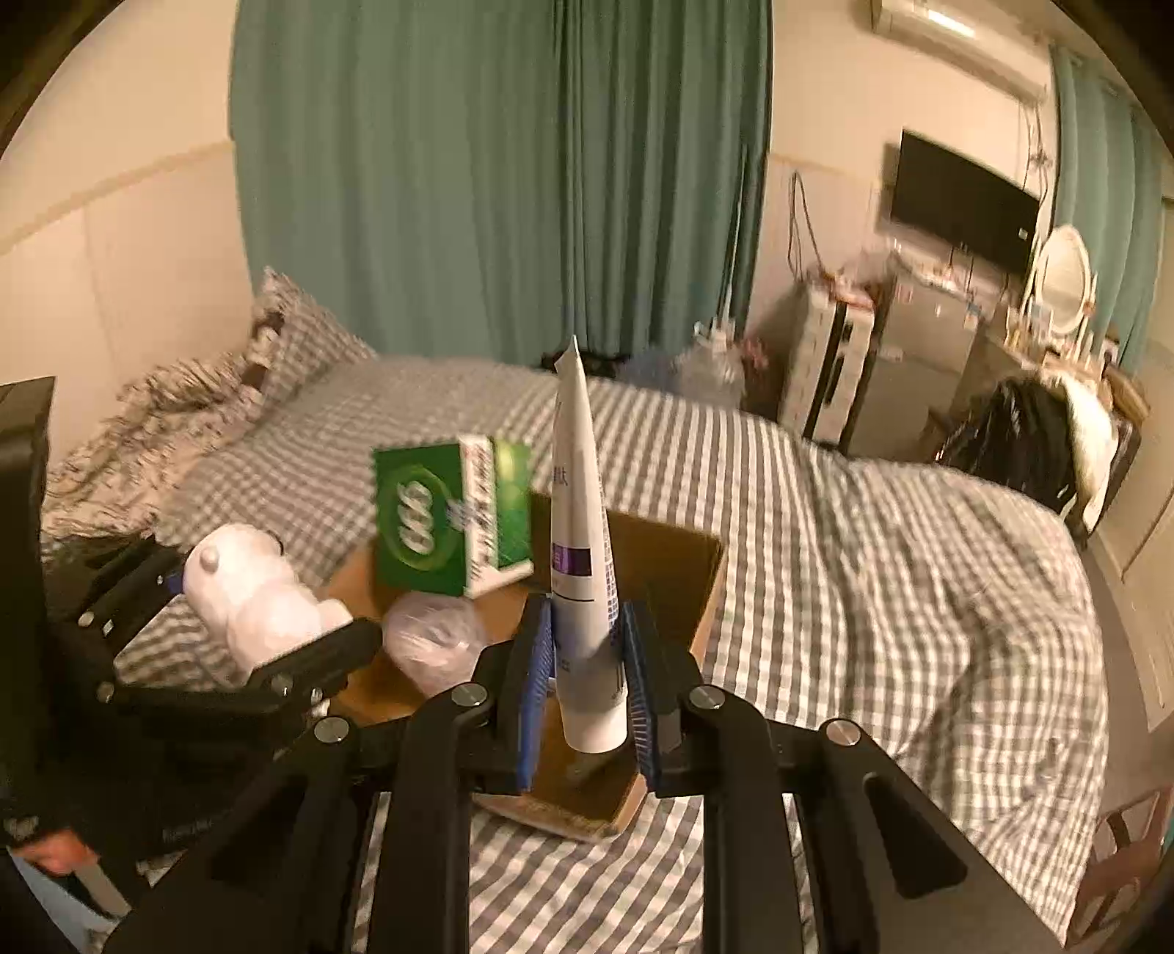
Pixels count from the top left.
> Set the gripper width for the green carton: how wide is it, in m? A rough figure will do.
0.10 m
